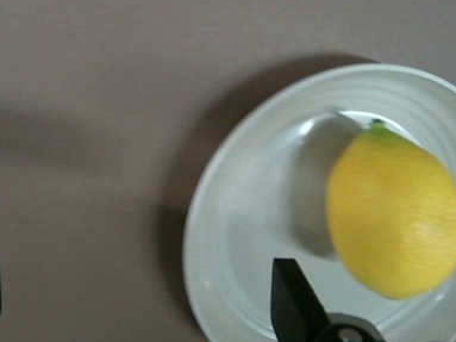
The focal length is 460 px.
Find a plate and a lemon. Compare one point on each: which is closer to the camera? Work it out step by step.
Plate: pixel (255, 212), depth ≈ 25.8 cm
Lemon: pixel (395, 212), depth ≈ 20.5 cm
Depths: 20.5 < 25.8
Closer to the camera: lemon
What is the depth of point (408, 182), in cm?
20.7
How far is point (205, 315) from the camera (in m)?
0.25
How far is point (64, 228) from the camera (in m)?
0.25
